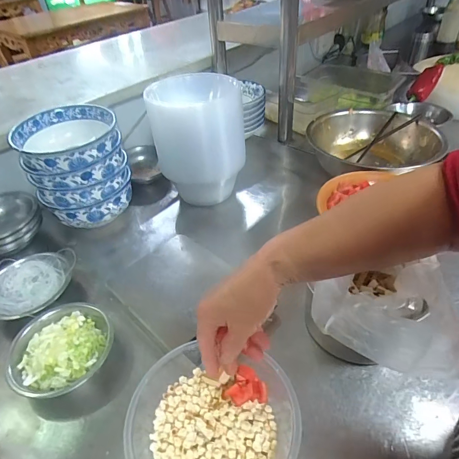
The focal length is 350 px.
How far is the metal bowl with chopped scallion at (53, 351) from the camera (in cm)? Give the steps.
Edges: (9, 351), (109, 351)
True size ≈ 13.5 cm
Apparent size = 109 - 9 = 100 px
Depth = focal length * true size / apparent size = 350 * 13.5 / 100 = 47.2 cm
